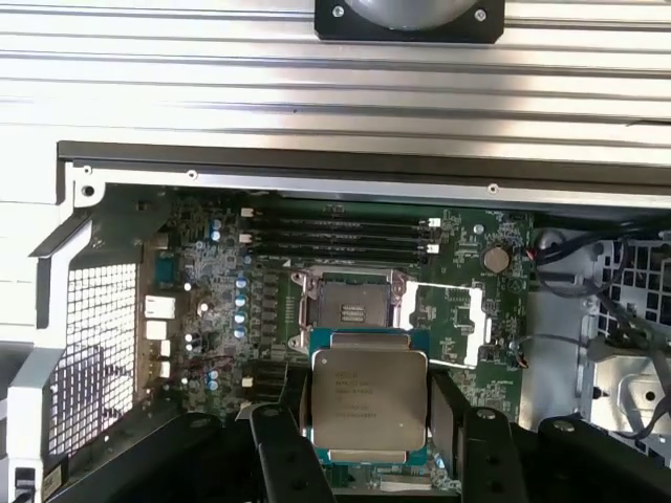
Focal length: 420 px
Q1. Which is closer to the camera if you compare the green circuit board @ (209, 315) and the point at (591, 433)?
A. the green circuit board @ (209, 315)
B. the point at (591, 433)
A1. B

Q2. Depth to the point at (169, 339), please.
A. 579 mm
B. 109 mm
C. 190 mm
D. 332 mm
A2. D

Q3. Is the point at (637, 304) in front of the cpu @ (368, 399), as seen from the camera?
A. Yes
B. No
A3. B

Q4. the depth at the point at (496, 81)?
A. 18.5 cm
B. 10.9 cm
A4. A

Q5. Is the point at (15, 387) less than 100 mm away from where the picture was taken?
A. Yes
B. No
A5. B

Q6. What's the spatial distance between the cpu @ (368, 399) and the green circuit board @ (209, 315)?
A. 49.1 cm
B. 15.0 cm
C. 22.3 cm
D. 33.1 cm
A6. C

